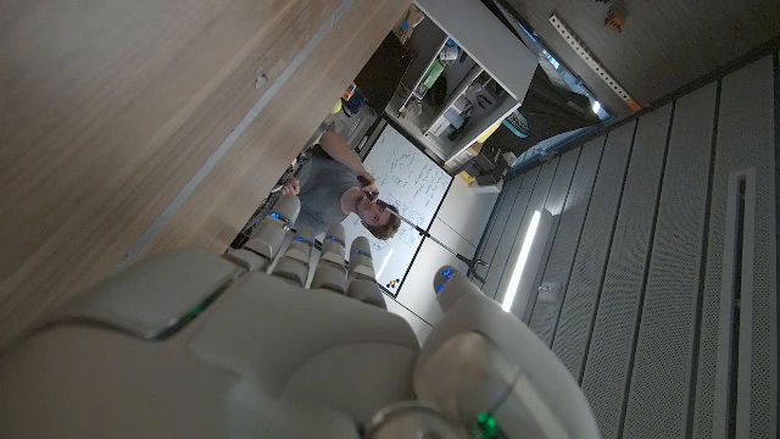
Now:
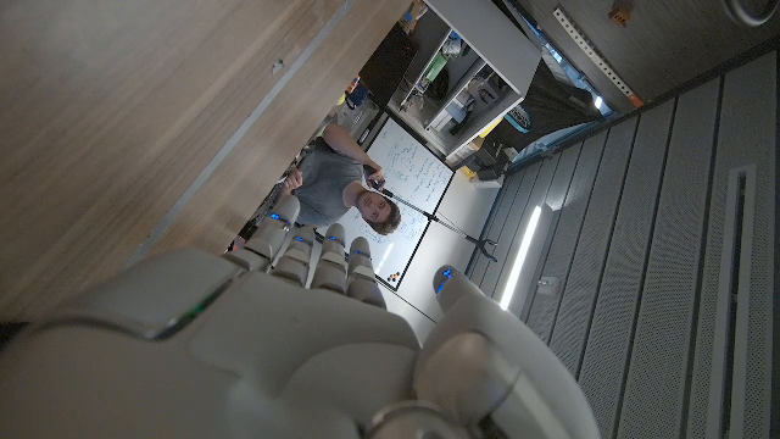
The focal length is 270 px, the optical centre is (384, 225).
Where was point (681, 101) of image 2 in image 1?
[679, 105]
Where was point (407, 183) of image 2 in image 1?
[406, 189]
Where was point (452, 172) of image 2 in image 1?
[451, 177]
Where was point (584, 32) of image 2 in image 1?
[580, 38]
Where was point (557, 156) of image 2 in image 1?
[556, 161]
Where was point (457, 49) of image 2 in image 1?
[454, 56]
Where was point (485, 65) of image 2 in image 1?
[482, 71]
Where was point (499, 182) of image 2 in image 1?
[498, 187]
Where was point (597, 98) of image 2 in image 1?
[595, 102]
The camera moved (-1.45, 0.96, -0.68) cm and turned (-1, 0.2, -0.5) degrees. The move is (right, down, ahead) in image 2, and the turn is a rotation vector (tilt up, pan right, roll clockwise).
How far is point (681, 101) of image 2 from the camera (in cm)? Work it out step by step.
In image 1: (679, 105)
Lens distortion: small, but non-square pixels can throw off triangulation
Depth ≈ 173.5 cm
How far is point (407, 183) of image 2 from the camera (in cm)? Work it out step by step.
In image 1: (406, 189)
Lens distortion: small
With the camera's turn undone = (406, 189) rotated by (1, -0.2, 0.5) degrees = (405, 184)
Parallax in x = 405 − 407 = -2 px, too small to triangulate
Depth ≈ 241.5 cm
